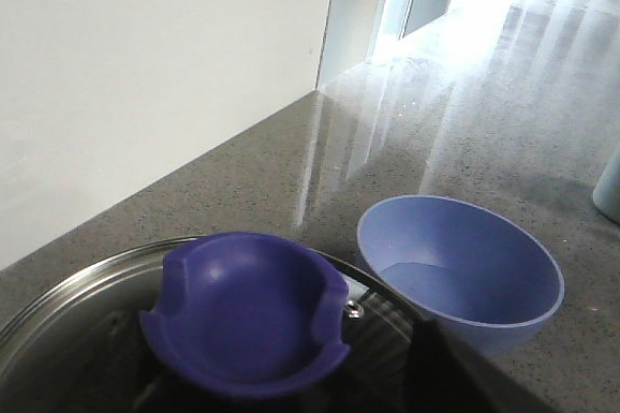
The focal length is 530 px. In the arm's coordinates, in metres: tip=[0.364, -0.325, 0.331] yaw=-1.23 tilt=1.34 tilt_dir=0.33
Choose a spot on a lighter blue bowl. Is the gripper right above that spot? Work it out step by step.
Lighter blue bowl: at (463, 263)
Where the gripper would land: (268, 404)
Error right in the image ~ 0.182 m
Error up in the image ~ 0.270 m
Image right, in the arm's axes = (cos(yaw), sin(yaw)) = (cos(-1.23), sin(-1.23)) = (0.334, -0.942)
Image up, in the arm's axes = (-sin(yaw), cos(yaw)) = (0.942, 0.334)
Move = error right * image right + error up * image up = 0.182 * (0.334, -0.942) + 0.270 * (0.942, 0.334) = (0.315, -0.081) m
Target = tip + move = (0.364, -0.325) + (0.315, -0.081) = (0.679, -0.406) m
Distance to move = sqrt(0.315**2 + (-0.081)**2) = 0.325 m
Lined up (within 0.02 m)? 0.325 >= 0.02, so no
